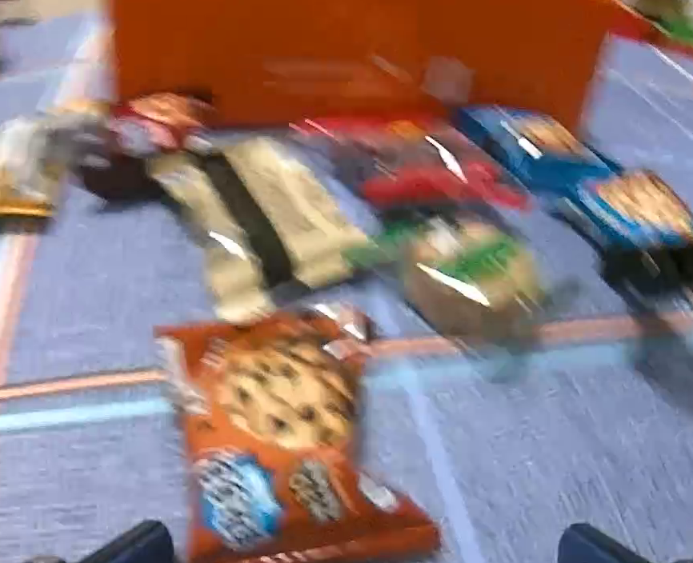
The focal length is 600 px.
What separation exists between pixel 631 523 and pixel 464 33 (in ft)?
0.843

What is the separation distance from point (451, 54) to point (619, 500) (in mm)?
245

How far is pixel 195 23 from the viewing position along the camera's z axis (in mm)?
278

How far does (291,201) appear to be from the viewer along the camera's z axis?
243mm

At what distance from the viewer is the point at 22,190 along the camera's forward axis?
0.805 feet

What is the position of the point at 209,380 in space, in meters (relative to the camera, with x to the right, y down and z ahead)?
(-0.040, 0.028, 0.167)

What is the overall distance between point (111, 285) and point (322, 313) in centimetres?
9.5

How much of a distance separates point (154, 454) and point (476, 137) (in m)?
0.235

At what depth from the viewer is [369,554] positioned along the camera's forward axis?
144mm

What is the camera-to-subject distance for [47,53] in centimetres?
42.7

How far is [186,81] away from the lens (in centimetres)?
29.8

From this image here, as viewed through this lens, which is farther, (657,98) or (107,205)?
(657,98)

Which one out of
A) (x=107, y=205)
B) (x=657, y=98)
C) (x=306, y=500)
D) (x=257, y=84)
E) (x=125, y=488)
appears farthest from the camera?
(x=657, y=98)

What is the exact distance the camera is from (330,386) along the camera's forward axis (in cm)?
15.8

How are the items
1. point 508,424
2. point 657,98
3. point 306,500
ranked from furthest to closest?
point 657,98 > point 508,424 > point 306,500

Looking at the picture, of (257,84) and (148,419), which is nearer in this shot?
(148,419)

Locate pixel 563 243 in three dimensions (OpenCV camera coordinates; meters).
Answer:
(0.104, -0.021, 0.275)

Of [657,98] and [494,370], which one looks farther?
[657,98]

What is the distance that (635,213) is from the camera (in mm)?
257

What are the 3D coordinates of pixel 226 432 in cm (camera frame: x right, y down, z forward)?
(-3.2, 3.9, 15.1)

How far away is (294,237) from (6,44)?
425 millimetres

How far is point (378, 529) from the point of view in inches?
5.61

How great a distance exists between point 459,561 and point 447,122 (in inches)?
10.16
